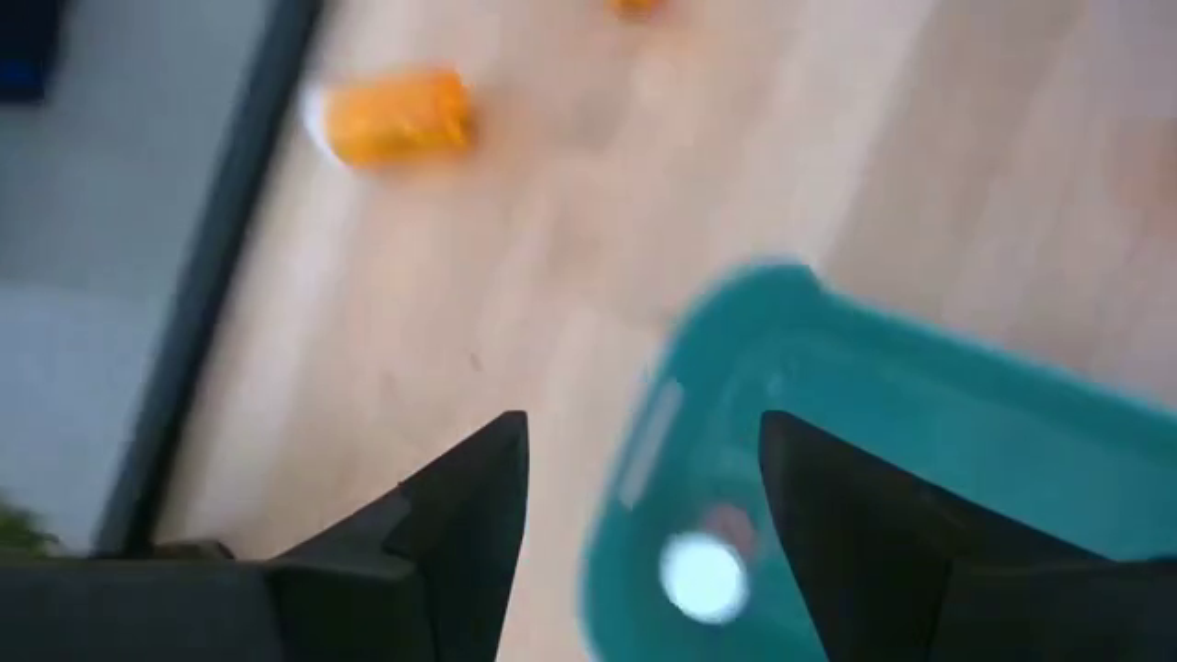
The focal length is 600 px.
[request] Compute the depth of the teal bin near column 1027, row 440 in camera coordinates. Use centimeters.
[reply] around 21.4 centimeters
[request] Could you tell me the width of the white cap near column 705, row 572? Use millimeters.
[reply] around 27 millimeters
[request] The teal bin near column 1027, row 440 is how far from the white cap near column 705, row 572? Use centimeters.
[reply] around 13.0 centimeters
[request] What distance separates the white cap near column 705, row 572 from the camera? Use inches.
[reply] around 7.5 inches
